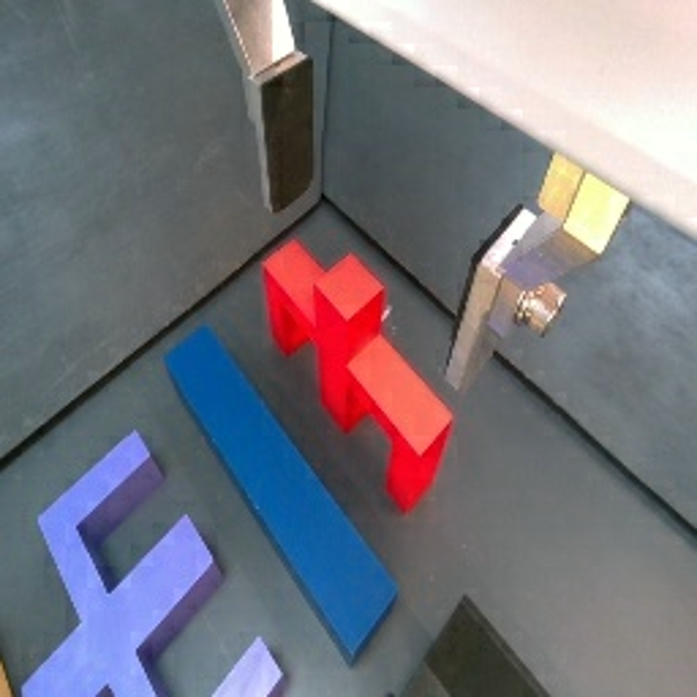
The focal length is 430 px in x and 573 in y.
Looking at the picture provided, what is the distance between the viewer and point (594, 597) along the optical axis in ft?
0.885

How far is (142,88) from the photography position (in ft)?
1.128

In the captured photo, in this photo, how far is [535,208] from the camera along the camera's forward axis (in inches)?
13.25

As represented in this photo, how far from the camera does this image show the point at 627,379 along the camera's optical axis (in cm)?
30.1

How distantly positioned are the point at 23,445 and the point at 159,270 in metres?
0.141

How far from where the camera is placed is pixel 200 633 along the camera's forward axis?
0.261 metres

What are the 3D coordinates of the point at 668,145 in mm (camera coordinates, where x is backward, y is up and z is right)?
(-56, 20, 43)

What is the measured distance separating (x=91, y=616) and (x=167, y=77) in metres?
0.307

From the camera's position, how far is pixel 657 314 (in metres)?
0.292

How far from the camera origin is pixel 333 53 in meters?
0.439

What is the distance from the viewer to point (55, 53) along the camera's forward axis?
0.311 meters

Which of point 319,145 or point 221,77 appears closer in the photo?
point 221,77

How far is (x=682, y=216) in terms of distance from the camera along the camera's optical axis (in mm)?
58

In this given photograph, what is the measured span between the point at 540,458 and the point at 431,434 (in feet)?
0.388

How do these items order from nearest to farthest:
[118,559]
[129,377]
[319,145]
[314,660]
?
[314,660] < [118,559] < [129,377] < [319,145]

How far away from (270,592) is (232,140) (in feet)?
0.946

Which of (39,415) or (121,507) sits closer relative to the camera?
(121,507)

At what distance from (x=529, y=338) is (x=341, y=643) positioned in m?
0.223

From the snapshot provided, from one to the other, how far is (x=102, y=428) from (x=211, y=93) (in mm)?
231

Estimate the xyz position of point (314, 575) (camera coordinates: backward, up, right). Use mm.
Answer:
(-241, -95, -15)

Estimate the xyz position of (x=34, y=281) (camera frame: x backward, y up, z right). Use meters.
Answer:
(-0.310, 0.038, -0.225)

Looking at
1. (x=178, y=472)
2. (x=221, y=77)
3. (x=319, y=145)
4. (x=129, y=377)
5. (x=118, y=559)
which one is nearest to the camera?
(x=118, y=559)

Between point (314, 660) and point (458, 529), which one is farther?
point (458, 529)
